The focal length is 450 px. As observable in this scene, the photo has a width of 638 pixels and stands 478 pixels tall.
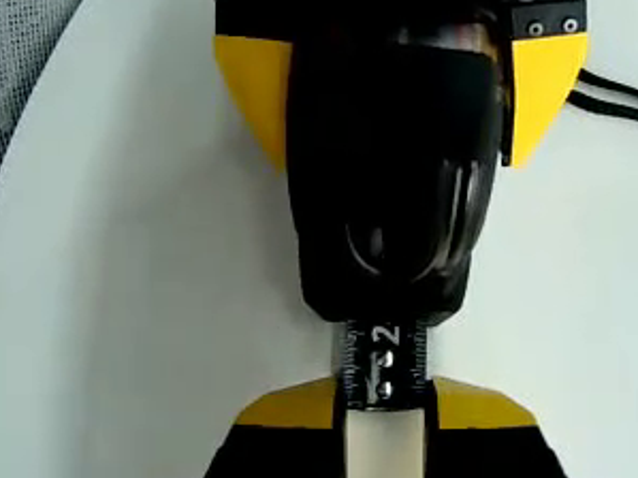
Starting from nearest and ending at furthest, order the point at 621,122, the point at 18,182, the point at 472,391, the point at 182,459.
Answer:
the point at 472,391 < the point at 182,459 < the point at 621,122 < the point at 18,182

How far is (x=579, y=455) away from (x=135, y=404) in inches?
5.53

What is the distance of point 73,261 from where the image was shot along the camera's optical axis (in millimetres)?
158

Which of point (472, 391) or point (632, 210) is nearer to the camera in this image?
point (472, 391)

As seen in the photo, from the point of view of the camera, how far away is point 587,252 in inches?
5.28

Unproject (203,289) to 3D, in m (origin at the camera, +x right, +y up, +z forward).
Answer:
(-0.039, -0.017, 0.148)

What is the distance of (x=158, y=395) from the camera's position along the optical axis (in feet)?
0.446

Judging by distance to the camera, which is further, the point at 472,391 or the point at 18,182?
the point at 18,182

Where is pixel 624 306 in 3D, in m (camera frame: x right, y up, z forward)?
(0.100, -0.026, 0.125)

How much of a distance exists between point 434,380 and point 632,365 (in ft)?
0.240

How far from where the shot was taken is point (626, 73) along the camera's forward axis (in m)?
0.159

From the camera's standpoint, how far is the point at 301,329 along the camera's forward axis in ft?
0.455

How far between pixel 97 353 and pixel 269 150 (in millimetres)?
96

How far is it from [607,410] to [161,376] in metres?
0.142

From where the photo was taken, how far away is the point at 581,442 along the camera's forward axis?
0.369 feet

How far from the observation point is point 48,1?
0.221 metres

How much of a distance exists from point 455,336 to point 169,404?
9.3 cm

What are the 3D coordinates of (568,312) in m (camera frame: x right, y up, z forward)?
(0.078, -0.026, 0.128)

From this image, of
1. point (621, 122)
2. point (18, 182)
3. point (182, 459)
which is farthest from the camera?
point (18, 182)

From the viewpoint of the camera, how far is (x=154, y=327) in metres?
0.145

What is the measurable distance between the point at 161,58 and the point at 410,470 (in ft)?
0.644

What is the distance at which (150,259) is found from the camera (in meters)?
0.154

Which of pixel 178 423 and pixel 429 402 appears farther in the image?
pixel 178 423
